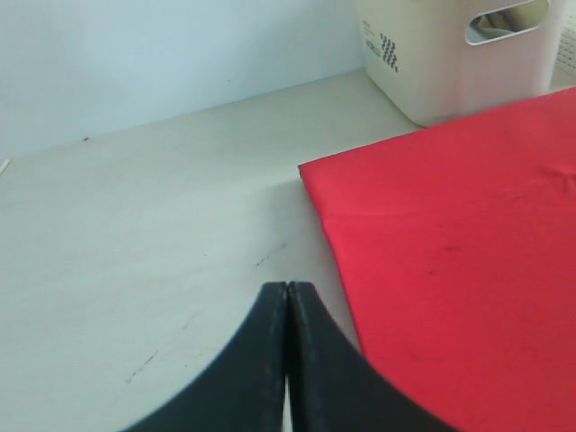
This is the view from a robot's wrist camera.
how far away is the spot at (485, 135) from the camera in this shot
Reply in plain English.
Measured from the camera, the spot at (485, 135) is 42.8cm away.
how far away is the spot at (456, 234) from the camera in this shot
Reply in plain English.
Measured from the camera, the spot at (456, 234) is 34.3cm away.
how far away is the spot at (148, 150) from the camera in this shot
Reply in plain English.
Measured from the camera, the spot at (148, 150) is 59.9cm away.
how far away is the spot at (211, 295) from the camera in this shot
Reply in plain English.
Measured from the camera, the spot at (211, 295) is 36.2cm away.
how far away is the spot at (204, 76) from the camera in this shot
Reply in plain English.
Measured from the camera, the spot at (204, 76) is 64.2cm away.
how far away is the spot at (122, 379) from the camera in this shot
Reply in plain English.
Measured from the camera, the spot at (122, 379) is 31.6cm away.
